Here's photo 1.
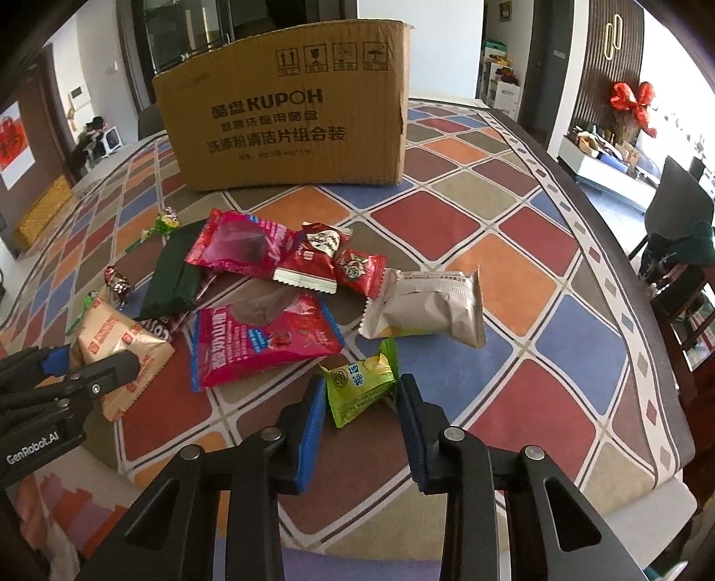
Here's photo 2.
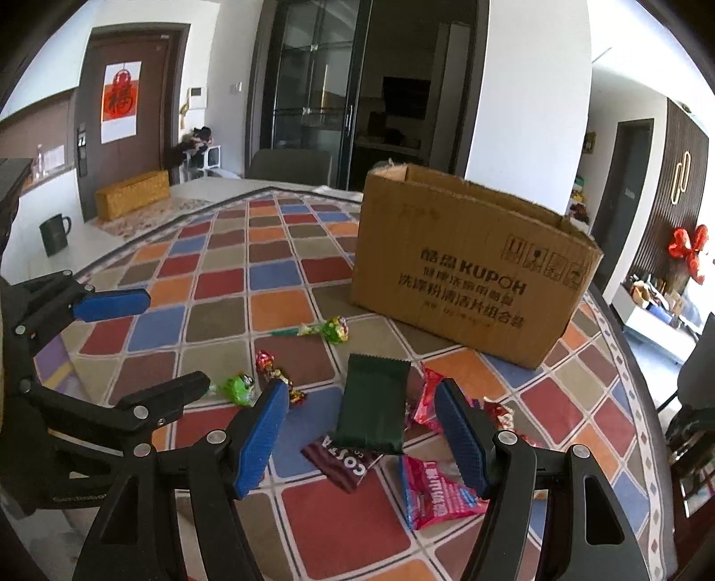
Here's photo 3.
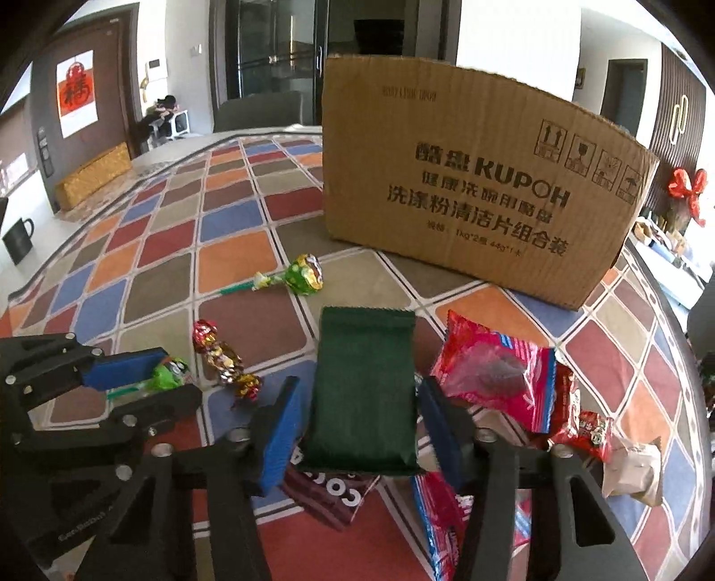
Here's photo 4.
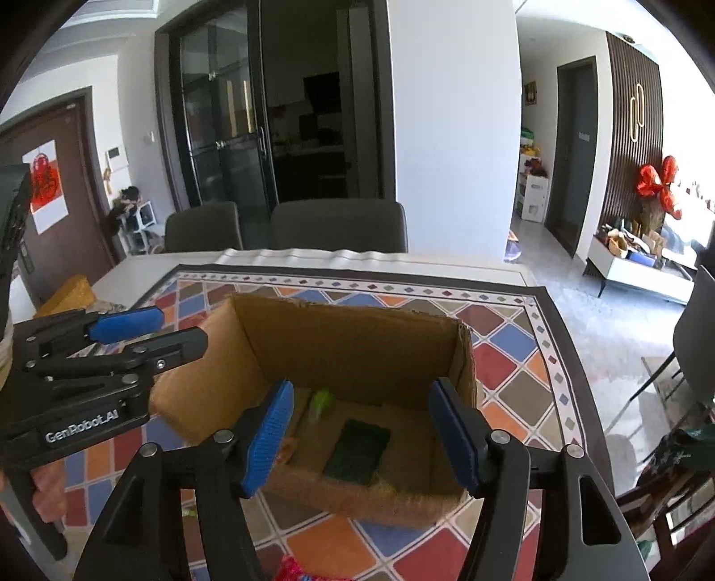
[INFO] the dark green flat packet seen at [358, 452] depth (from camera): 10.3 inches
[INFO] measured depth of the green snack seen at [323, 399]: 12.1 inches
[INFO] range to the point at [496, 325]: 16.6 inches
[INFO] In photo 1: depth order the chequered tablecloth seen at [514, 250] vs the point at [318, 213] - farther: The point at [318, 213]
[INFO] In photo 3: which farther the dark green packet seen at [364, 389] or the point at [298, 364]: The point at [298, 364]
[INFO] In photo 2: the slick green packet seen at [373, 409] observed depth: 7.4 inches
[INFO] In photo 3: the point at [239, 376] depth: 5.1 inches
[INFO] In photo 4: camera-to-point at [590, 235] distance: 68.4 inches
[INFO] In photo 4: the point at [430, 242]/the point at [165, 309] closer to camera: The point at [165, 309]
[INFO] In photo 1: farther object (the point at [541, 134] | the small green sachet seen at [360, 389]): The point at [541, 134]
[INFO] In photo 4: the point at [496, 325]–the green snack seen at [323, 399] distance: 11.9 inches
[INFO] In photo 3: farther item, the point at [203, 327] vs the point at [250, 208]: The point at [250, 208]
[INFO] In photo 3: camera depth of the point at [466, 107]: 4.6 inches
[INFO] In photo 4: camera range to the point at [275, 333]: 10.9 inches
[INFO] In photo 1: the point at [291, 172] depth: 8.8 inches
